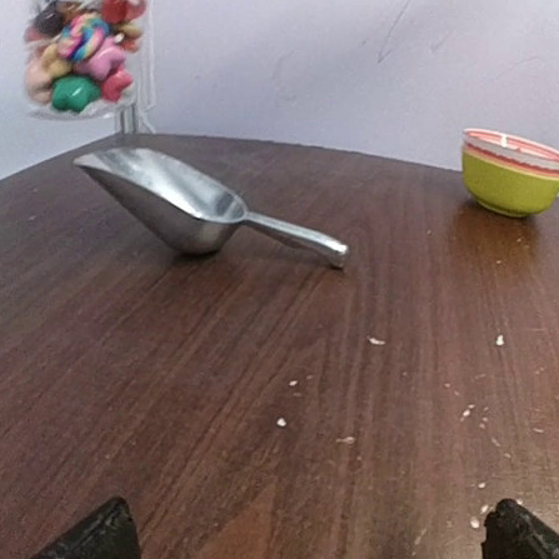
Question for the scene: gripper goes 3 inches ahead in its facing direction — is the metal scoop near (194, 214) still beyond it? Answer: Yes
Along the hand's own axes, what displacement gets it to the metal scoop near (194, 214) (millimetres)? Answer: 64 to the left, 44 up and 158 forward
